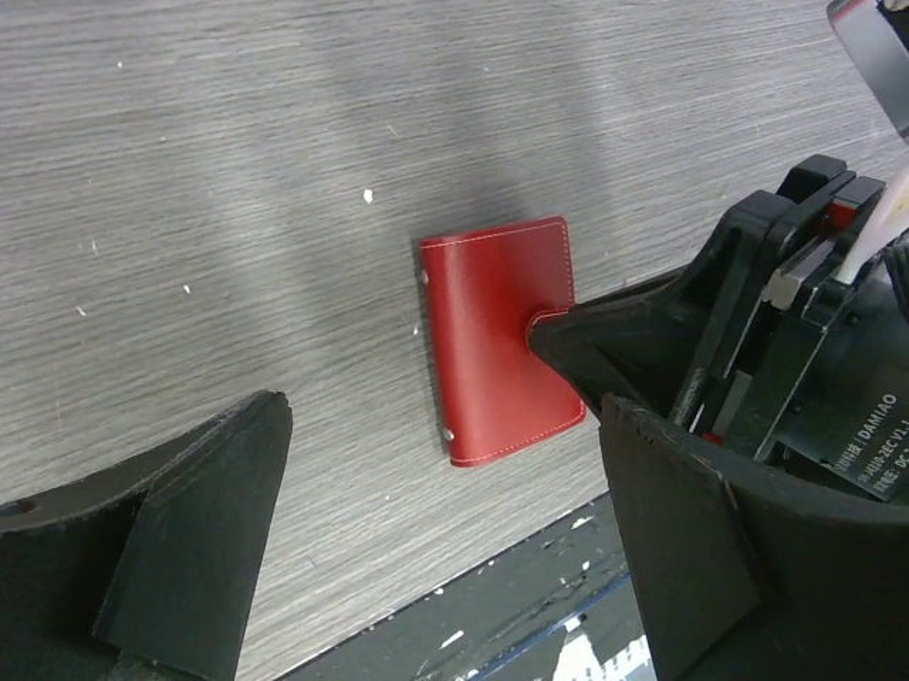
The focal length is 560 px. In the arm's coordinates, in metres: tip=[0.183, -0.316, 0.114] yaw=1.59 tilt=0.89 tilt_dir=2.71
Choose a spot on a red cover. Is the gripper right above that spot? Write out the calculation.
Red cover: at (497, 280)
Spot straight below the gripper: (334, 366)
Error right in the picture ≈ 0.068 m
Error up in the picture ≈ 0.036 m
Picture right, in the arm's axes = (cos(yaw), sin(yaw)) = (cos(1.59), sin(1.59)) = (-0.019, 1.000)
Picture up, in the arm's axes = (-sin(yaw), cos(yaw)) = (-1.000, -0.019)
Move = error right · picture right + error up · picture up = 0.068 · (-0.019, 1.000) + 0.036 · (-1.000, -0.019) = (-0.037, 0.067) m
Goal = tip + move = (0.183, -0.316) + (-0.037, 0.067) = (0.146, -0.249) m
Length of the move = √((-0.037)² + 0.067²) = 0.077 m
Lined up (within 0.02 m)? 0.077 ≥ 0.02, so no
